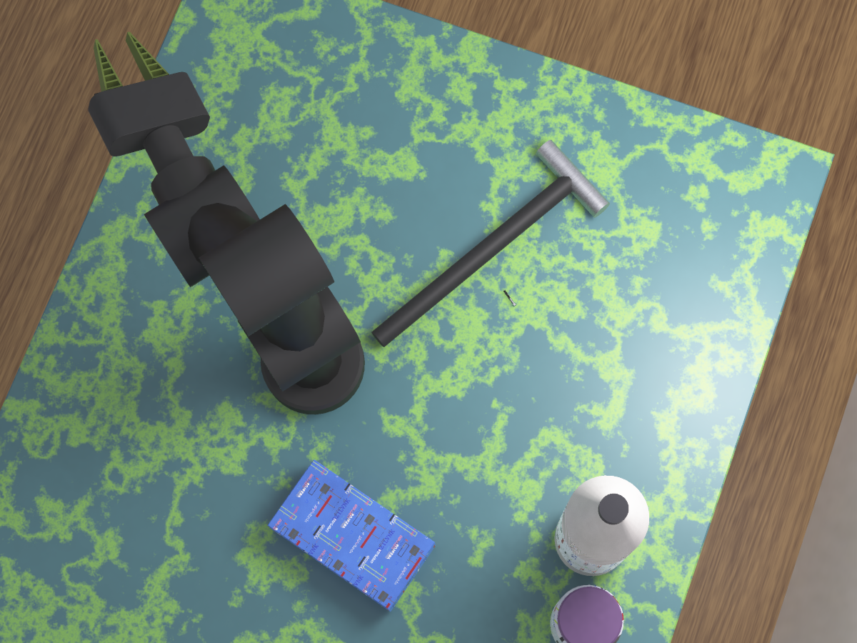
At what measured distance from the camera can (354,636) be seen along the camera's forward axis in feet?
6.25

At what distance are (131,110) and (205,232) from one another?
199 mm

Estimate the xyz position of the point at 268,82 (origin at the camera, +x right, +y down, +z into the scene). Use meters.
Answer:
(-0.206, -0.308, 2.069)

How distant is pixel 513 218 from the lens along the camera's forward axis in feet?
6.54

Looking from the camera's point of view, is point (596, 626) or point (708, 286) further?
point (708, 286)

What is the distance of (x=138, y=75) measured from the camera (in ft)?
9.81

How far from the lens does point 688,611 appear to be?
2738 millimetres

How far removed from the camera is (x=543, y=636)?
1.90 metres

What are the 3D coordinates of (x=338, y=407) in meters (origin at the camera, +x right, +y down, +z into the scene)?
(-0.110, 0.105, 1.962)

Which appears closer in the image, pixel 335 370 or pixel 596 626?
pixel 596 626

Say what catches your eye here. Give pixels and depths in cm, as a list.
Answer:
- bottle [601,525]: 164.6 cm
- box [352,535]: 189.0 cm

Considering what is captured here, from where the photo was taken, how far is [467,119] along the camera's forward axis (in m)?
2.05

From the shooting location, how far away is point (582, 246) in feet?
6.59

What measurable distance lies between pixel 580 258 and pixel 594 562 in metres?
0.43

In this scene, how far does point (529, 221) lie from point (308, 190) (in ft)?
0.93

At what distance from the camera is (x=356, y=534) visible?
189.0cm

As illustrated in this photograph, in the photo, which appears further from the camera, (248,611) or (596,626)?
(248,611)

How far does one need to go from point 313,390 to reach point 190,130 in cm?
34.4
